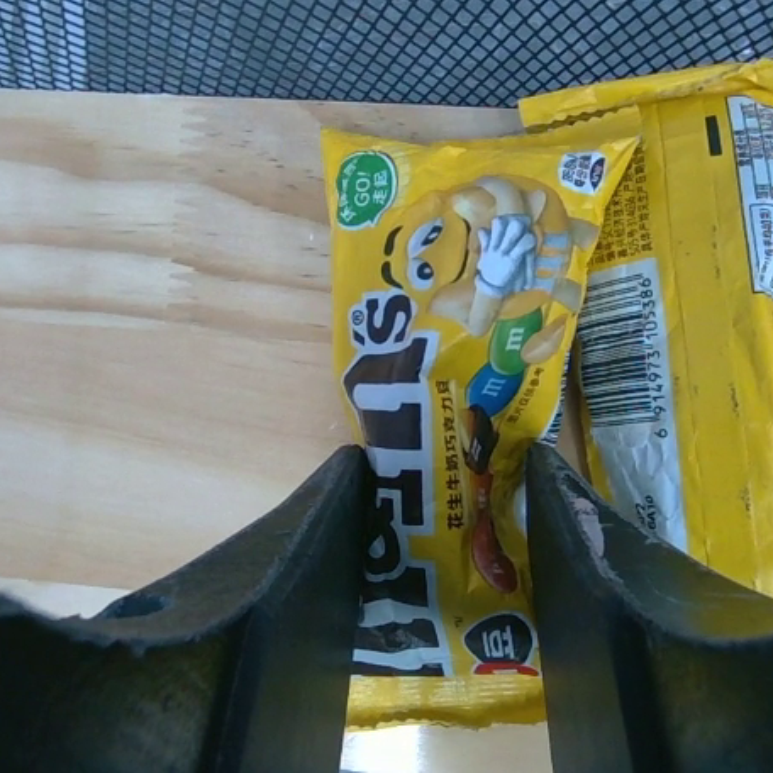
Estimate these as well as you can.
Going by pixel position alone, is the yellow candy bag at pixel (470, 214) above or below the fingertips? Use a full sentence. The yellow candy bag at pixel (470, 214) appears above the fingertips in the image.
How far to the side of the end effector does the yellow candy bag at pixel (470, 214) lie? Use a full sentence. The horizontal offset in the image from the tool tip to the yellow candy bag at pixel (470, 214) is 5mm to the right.
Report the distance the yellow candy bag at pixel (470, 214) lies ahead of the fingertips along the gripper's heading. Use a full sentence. The forward distance from the fingertips along the tool axis to the yellow candy bag at pixel (470, 214) is 24mm.
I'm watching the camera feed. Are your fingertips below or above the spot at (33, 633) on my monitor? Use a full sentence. In the shot, the fingertips are above the spot at (33, 633).
